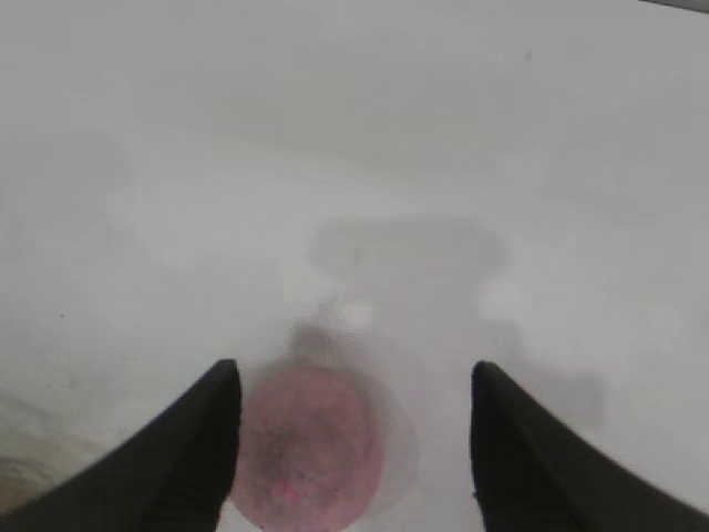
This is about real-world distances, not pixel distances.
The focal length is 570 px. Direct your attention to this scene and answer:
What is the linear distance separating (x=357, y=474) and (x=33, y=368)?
152 millimetres

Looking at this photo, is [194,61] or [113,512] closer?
[113,512]

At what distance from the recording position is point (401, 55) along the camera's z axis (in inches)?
9.76

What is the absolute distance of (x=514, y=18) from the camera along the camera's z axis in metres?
0.245

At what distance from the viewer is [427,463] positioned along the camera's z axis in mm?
232

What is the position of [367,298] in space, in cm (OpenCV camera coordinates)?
(0.4, 1.9, 24.0)

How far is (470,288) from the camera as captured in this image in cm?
23.6

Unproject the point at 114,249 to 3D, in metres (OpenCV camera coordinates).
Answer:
(-0.108, -0.002, 0.253)

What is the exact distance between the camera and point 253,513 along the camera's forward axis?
205 mm

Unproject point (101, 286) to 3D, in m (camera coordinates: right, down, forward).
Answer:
(-0.113, 0.014, 0.252)

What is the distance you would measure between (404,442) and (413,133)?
13.0 cm

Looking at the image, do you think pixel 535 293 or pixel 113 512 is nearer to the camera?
pixel 113 512

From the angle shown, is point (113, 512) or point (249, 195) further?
point (249, 195)

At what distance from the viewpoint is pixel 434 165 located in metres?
0.242

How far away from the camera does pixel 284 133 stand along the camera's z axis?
25.0 centimetres

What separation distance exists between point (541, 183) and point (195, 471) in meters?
0.189

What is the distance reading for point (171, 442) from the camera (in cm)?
8.6

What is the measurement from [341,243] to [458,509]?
11.8 cm

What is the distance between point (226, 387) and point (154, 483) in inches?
1.24

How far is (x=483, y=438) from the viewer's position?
0.111 meters

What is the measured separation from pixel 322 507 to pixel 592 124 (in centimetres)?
18.3
